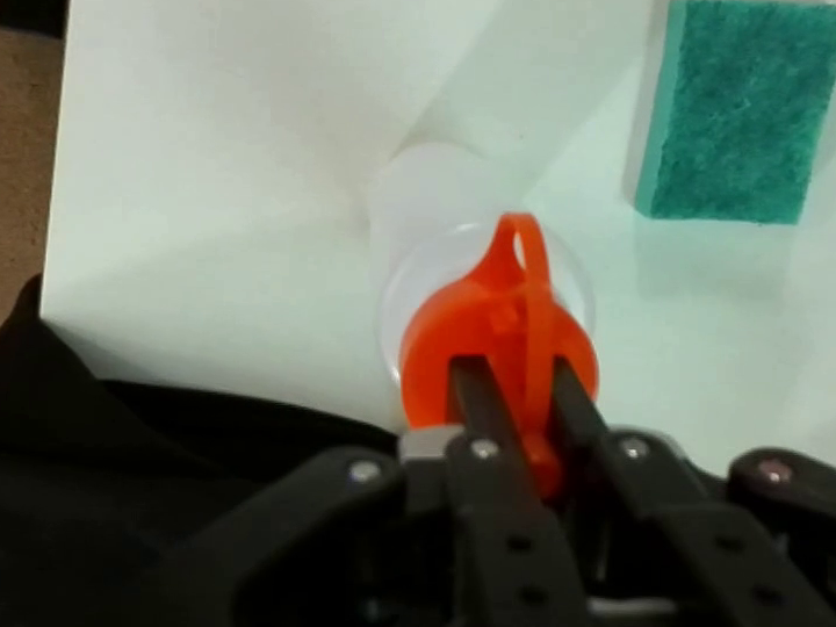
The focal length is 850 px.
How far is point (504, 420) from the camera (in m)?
0.140
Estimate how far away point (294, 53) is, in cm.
32.8
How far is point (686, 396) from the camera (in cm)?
37.6
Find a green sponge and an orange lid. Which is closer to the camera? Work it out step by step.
Green sponge: pixel (749, 65), depth ~ 31.7 cm
Orange lid: pixel (491, 315), depth ~ 16.7 cm
Depths: 16.7 < 31.7
Closer to the camera: orange lid
